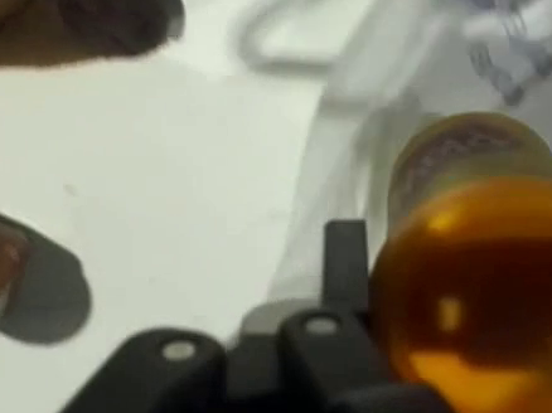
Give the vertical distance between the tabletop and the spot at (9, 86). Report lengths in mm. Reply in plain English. It's 0 millimetres up.
